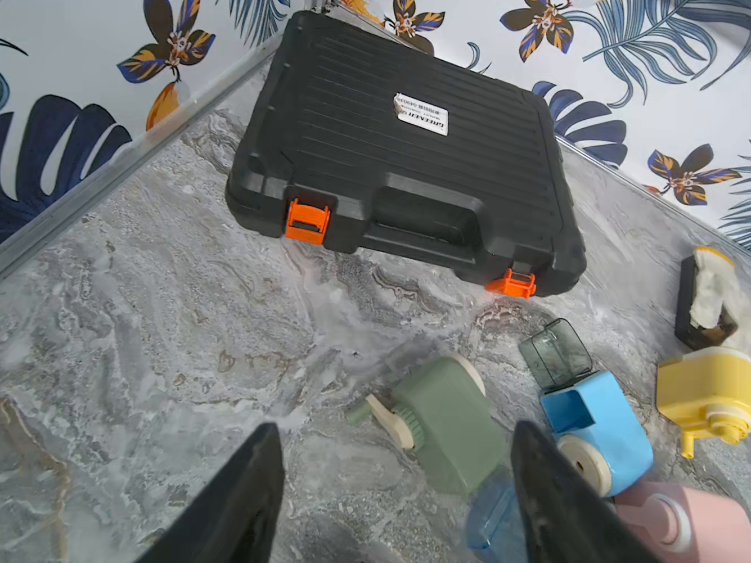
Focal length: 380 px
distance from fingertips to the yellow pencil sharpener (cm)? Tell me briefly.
Measured at the fingertips, my distance to the yellow pencil sharpener is 43.1 cm.
